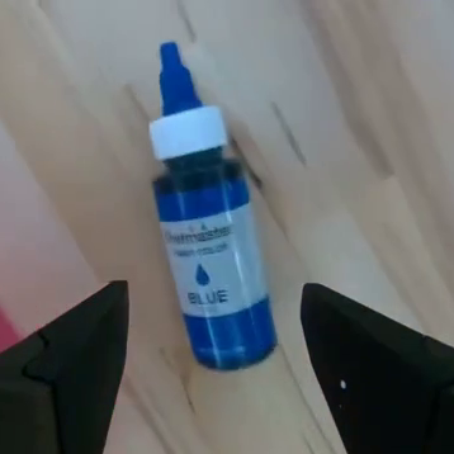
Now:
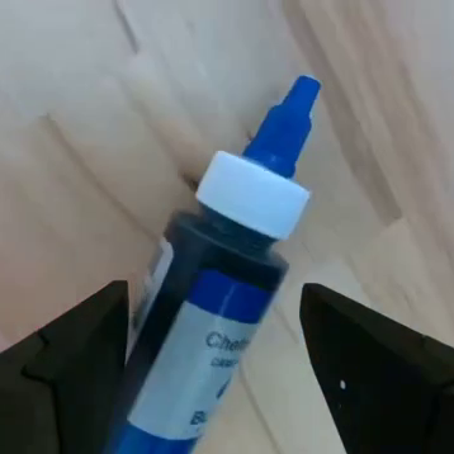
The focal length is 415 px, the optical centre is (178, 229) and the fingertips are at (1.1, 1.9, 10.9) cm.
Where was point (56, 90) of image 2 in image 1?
[135, 67]
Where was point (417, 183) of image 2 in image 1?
[407, 146]
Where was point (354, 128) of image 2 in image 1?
[357, 105]
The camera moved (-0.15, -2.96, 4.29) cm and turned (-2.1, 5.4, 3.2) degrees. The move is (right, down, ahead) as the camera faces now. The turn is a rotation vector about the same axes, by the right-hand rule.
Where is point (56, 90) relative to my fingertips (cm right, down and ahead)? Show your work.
Same point in image 1: (135, 67)
Lens distortion: small
With the camera's turn undone = (135, 67) rotated by (2.1, -5.4, -3.2) degrees = (84, 50)
Parallax in y = 50 - 90 = -40 px
Pixels from centre = 50 - 229 = -179 px
Depth = (focal length * move down - pixels from centre * move ahead) / parallax = (415 * (-2.96) - (-179) * 4.29) / (-40) = (-1228.4 - (-767.91)) / (-40) = -460.49 / (-40) = 11.5 cm
Right of the camera = (x - centre x) * depth / focal length = (56 - 178) * 11.5 / 415 = -3.4 cm
Down from the camera = (y - centre y) * depth / focal length = (90 - 229) * 11.5 / 415 = -3.9 cm
From the fingertips = (right, down, depth) - fingertips = (-3.4, -3.9, 11.5) - (1.1, 1.9, 10.9) = (-4.5, -5.8, 0.6) cm
Would the fingertips close on that exact spot? no
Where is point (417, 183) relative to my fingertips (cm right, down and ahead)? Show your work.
Same point in image 1: (407, 146)
Lens distortion: small
With the camera's turn undone = (407, 146) rotated by (2.1, -5.4, -3.2) degrees = (355, 123)
Parallax in x = 355 - 417 = -62 px
Pixels from centre = 355 - 178 = 177 px
Depth = (focal length * move right - pixels from centre * move ahead) / parallax = (415 * (-0.15) - 177 * 4.29) / (-62) = (-62.25 - 759.33) / (-62) = -821.58 / (-62) = 13.3 cm
Right of the camera = (x - centre x) * depth / focal length = (417 - 178) * 13.3 / 415 = 7.7 cm
Down from the camera = (y - centre y) * depth / focal length = (183 - 229) * 13.3 / 415 = -1.5 cm
From the fingertips = (right, down, depth) - fingertips = (7.7, -1.5, 13.3) - (1.1, 1.9, 10.9) = (6.6, -3.4, 2.4) cm
Would the fingertips close on that exact spot? no
